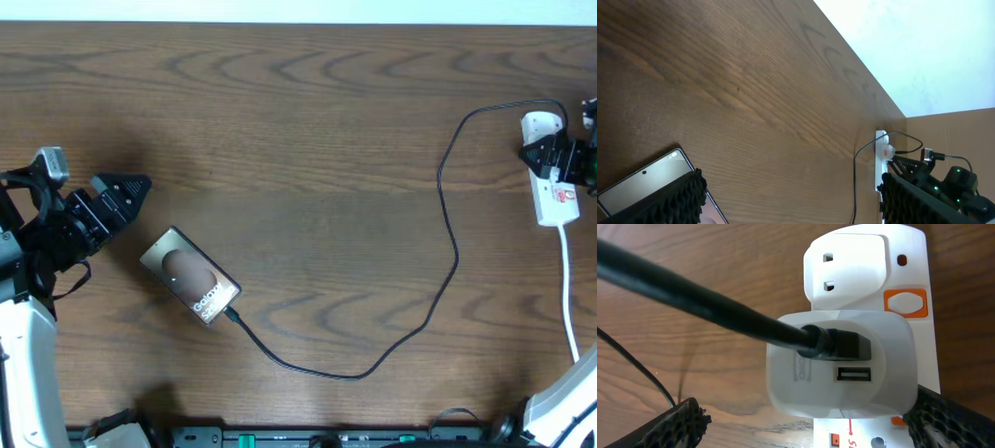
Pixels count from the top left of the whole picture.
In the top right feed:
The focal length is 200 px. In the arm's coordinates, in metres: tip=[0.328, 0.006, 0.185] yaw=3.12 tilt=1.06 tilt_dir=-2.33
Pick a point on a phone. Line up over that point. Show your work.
Phone: pixel (654, 182)
Going straight down, the gripper lands at: (659, 170)
Gap right in the picture ~ -0.003 m
Gap up in the picture ~ -0.012 m
Picture right, in the arm's axes = (cos(yaw), sin(yaw)) = (cos(3.12), sin(3.12)) = (-1.000, 0.022)
Picture up, in the arm's axes = (-sin(yaw), cos(yaw)) = (-0.022, -1.000)
Move = gap right * picture right + gap up * picture up = -0.003 * (-1.000, 0.022) + (-0.012) * (-0.022, -1.000) = (0.003, 0.012) m
Goal = tip + move = (0.328, 0.006) + (0.003, 0.012) = (0.331, 0.018) m
Distance to move = sqrt(0.003**2 + 0.012**2) = 0.012 m
Lined up before moving (within 0.02 m)? 0.012 < 0.02, so yes
